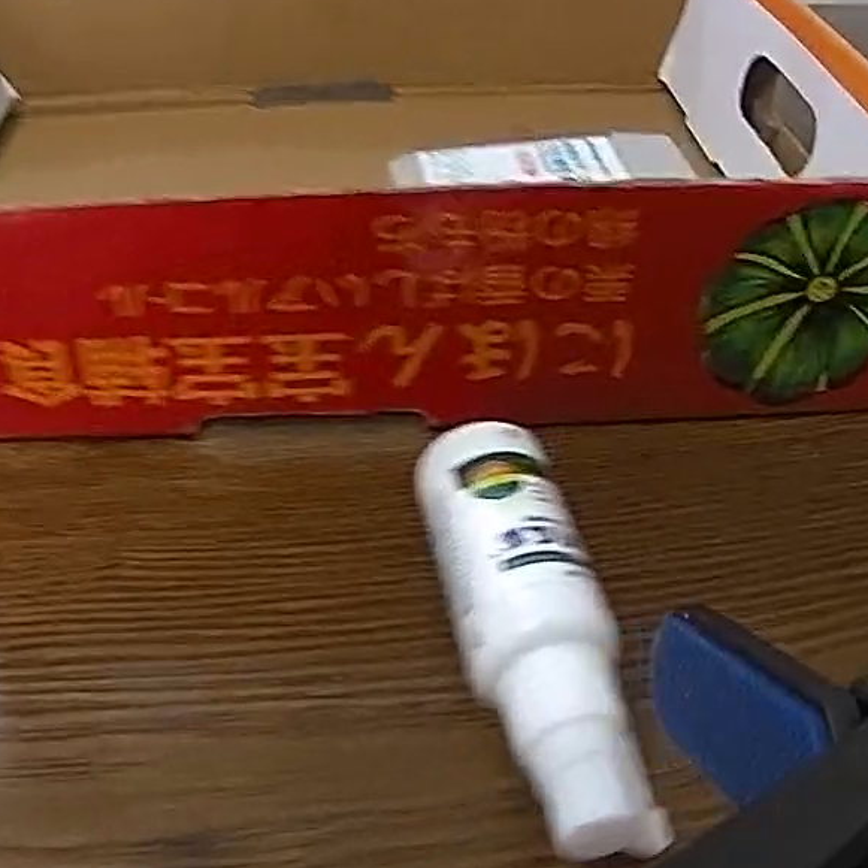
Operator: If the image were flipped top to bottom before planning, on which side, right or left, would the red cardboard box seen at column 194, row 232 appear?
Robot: Left
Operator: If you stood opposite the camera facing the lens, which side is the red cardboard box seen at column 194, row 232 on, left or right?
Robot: Right
